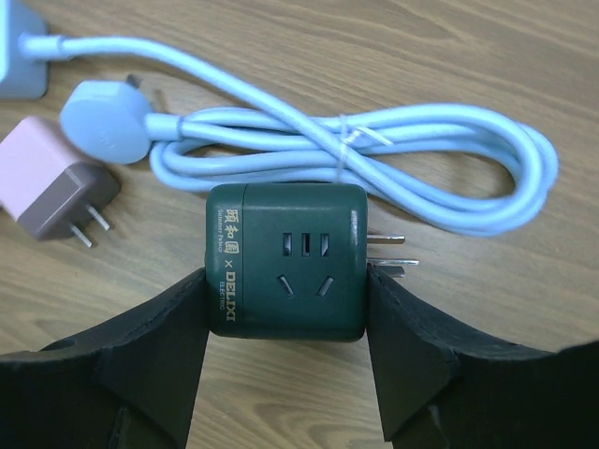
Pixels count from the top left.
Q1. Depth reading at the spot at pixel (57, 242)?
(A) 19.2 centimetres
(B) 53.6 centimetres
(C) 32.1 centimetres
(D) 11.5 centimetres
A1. A

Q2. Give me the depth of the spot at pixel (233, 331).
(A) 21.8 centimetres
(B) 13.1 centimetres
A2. B

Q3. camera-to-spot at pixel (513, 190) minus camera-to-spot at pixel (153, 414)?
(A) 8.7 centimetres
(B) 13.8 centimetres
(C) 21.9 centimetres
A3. A

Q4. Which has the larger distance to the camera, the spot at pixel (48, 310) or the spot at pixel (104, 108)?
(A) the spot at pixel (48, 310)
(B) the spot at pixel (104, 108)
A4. A

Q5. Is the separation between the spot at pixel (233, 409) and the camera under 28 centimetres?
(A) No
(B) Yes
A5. B

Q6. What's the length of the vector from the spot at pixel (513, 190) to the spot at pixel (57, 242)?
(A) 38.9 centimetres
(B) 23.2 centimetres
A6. B

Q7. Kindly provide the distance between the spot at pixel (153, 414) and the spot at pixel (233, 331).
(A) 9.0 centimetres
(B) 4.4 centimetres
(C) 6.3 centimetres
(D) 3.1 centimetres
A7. B

